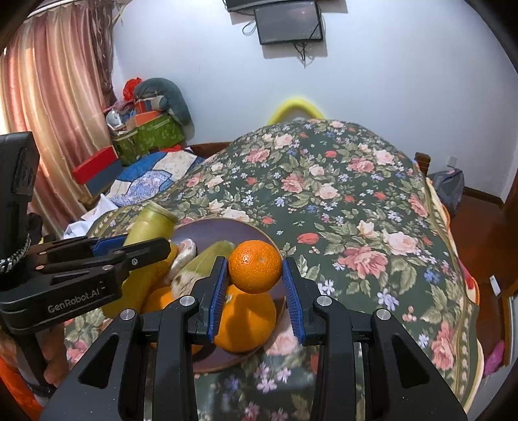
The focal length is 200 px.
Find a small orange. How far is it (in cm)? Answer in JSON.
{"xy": [254, 262], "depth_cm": 11.2}
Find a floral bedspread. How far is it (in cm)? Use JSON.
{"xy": [339, 199], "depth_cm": 33.5}
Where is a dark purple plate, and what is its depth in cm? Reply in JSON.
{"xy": [207, 231], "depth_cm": 26.4}
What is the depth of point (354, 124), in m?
0.503
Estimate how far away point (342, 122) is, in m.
0.515
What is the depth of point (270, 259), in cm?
11.5
